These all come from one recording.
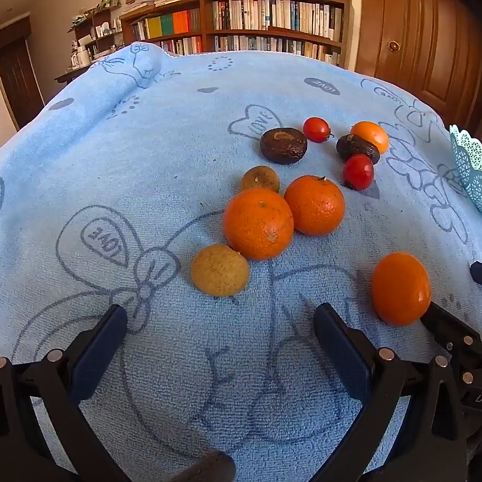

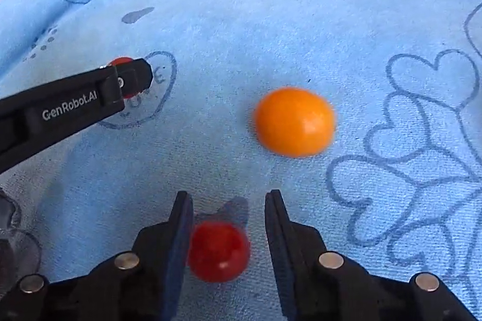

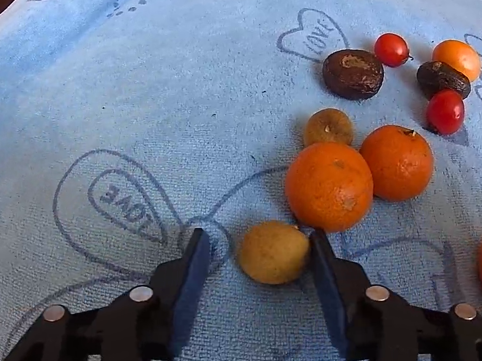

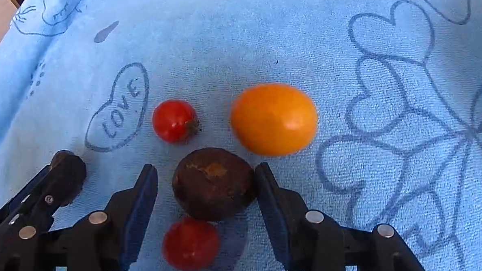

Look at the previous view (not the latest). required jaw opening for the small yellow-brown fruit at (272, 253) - 26 mm
